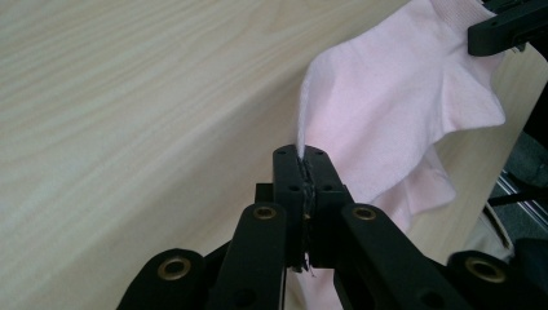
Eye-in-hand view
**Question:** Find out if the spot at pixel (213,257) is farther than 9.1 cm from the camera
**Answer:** No

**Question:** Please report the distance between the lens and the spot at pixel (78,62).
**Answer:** 19.1 cm.

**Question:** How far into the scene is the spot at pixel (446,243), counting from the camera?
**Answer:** Approximately 22.0 cm.

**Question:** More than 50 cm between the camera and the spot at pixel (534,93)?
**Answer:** No

